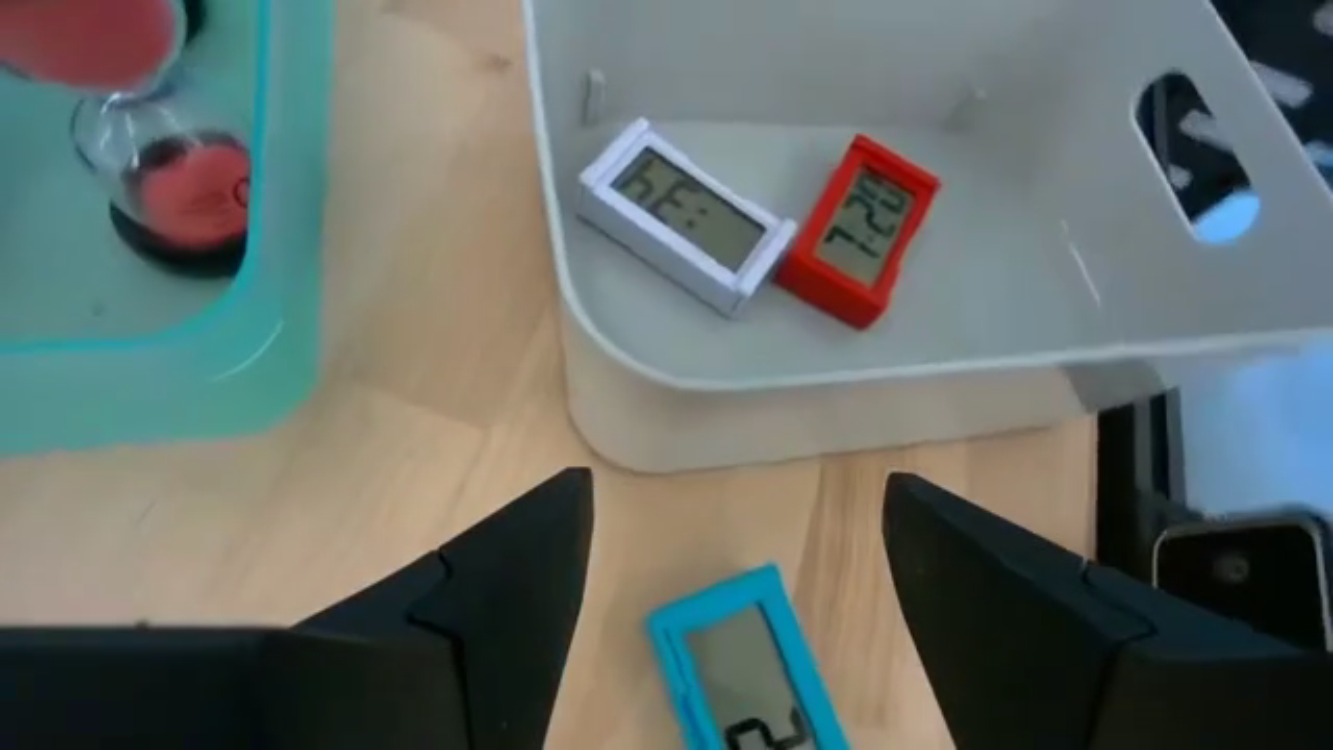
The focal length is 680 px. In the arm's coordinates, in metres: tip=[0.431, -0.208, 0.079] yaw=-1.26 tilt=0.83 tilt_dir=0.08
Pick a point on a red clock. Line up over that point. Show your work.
Red clock: at (859, 215)
Going straight down, the gripper lands at: (640, 581)
Gap right in the picture ~ 0.068 m
Gap up in the picture ~ 0.118 m
Picture right, in the arm's axes = (cos(yaw), sin(yaw)) = (cos(-1.26), sin(-1.26)) = (0.306, -0.952)
Picture up, in the arm's axes = (-sin(yaw), cos(yaw)) = (0.952, 0.306)
Move = gap right * picture right + gap up * picture up = 0.068 * (0.306, -0.952) + 0.118 * (0.952, 0.306) = (0.133, -0.029) m
Target = tip + move = (0.431, -0.208) + (0.133, -0.029) = (0.564, -0.237) m
Distance to move = sqrt(0.133**2 + (-0.029)**2) = 0.136 m
Lined up already (within 0.02 m)? 0.136 >= 0.02, so no
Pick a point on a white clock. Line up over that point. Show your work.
White clock: at (686, 201)
Going straight down, the gripper lands at: (640, 581)
Gap right in the picture ~ 0.009 m
Gap up in the picture ~ 0.113 m
Picture right, in the arm's axes = (cos(yaw), sin(yaw)) = (cos(-1.26), sin(-1.26)) = (0.306, -0.952)
Picture up, in the arm's axes = (-sin(yaw), cos(yaw)) = (0.952, 0.306)
Move = gap right * picture right + gap up * picture up = 0.009 * (0.306, -0.952) + 0.113 * (0.952, 0.306) = (0.110, 0.026) m
Target = tip + move = (0.431, -0.208) + (0.110, 0.026) = (0.541, -0.182) m
Distance to move = sqrt(0.110**2 + 0.026**2) = 0.113 m
Lined up already (within 0.02 m)? 0.113 >= 0.02, so no
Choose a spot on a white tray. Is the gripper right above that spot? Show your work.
White tray: at (1084, 313)
Going straight down, the gripper lands at: (640, 581)
Gap right in the picture ~ 0.154 m
Gap up in the picture ~ 0.094 m
Picture right, in the arm's axes = (cos(yaw), sin(yaw)) = (cos(-1.26), sin(-1.26)) = (0.306, -0.952)
Picture up, in the arm's axes = (-sin(yaw), cos(yaw)) = (0.952, 0.306)
Move = gap right * picture right + gap up * picture up = 0.154 * (0.306, -0.952) + 0.094 * (0.952, 0.306) = (0.137, -0.118) m
Target = tip + move = (0.431, -0.208) + (0.137, -0.118) = (0.568, -0.326) m
Distance to move = sqrt(0.137**2 + (-0.118)**2) = 0.181 m
Lined up (within 0.02 m)? 0.181 >= 0.02, so no
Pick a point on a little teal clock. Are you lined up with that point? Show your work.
Little teal clock: at (744, 684)
Going straight down, the gripper lands at: (640, 581)
Gap right in the picture ~ 0.024 m
Gap up in the picture ~ -0.026 m
Picture right, in the arm's axes = (cos(yaw), sin(yaw)) = (cos(-1.26), sin(-1.26)) = (0.306, -0.952)
Picture up, in the arm's axes = (-sin(yaw), cos(yaw)) = (0.952, 0.306)
Move = gap right * picture right + gap up * picture up = 0.024 * (0.306, -0.952) + (-0.026) * (0.952, 0.306) = (-0.017, -0.031) m
Target = tip + move = (0.431, -0.208) + (-0.017, -0.031) = (0.414, -0.239) m
Distance to move = sqrt((-0.017)**2 + (-0.031)**2) = 0.035 m
Lined up (within 0.02 m)? 0.035 >= 0.02, so no
